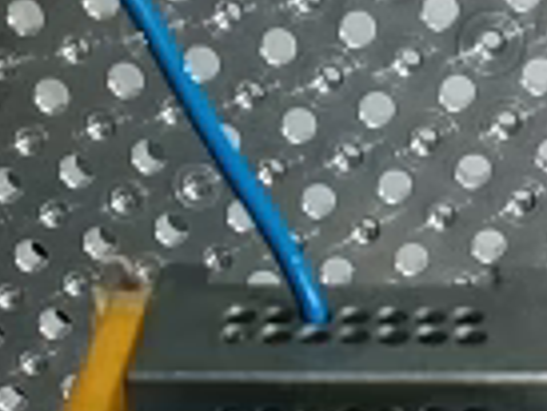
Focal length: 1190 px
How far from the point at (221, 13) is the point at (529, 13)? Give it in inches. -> 2.9 in
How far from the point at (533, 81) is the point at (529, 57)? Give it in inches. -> 0.2 in
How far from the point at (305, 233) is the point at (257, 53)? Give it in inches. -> 1.9 in
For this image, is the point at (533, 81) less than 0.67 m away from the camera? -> yes
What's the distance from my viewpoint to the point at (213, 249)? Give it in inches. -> 12.4 in
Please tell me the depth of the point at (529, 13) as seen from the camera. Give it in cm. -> 28.1 cm
